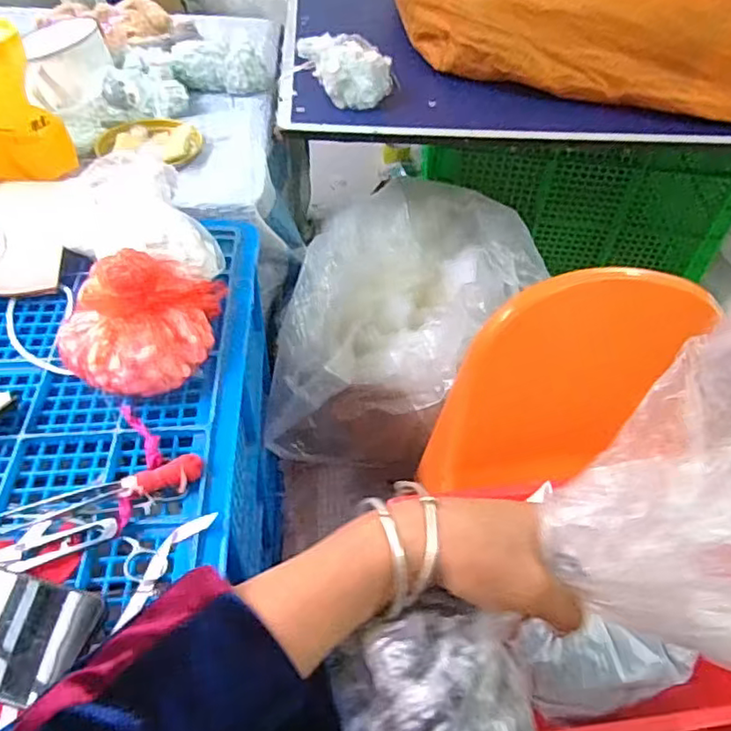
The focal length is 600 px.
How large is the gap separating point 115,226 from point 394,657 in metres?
0.527

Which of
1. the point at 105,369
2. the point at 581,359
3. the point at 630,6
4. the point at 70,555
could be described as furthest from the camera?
the point at 630,6

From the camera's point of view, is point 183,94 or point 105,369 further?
point 183,94

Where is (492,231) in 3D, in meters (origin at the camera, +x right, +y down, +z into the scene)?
(0.217, -0.229, 1.020)

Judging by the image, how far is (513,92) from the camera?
95.6cm

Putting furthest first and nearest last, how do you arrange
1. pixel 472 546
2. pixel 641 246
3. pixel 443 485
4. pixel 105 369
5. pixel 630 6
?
pixel 641 246, pixel 630 6, pixel 443 485, pixel 105 369, pixel 472 546

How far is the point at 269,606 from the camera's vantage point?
0.974 ft

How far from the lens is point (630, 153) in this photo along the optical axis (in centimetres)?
115.3

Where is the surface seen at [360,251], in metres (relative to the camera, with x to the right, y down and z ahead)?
(-0.007, -0.170, 0.892)

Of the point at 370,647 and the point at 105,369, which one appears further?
the point at 105,369

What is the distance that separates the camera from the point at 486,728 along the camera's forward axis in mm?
306

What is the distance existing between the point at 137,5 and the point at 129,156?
0.621m

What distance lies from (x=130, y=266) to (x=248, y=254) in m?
0.211

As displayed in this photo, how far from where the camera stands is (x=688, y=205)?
120.0cm

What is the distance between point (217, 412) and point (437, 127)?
23.03 inches

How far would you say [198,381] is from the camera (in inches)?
23.42

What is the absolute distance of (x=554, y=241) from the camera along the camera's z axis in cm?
128.1

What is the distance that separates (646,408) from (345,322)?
1.867 feet

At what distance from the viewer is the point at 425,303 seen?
1106mm

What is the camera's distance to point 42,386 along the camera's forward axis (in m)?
0.583

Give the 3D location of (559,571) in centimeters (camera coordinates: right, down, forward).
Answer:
(10.9, 11.6, 33.7)

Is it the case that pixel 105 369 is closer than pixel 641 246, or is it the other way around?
pixel 105 369

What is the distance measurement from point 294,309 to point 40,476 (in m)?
0.391
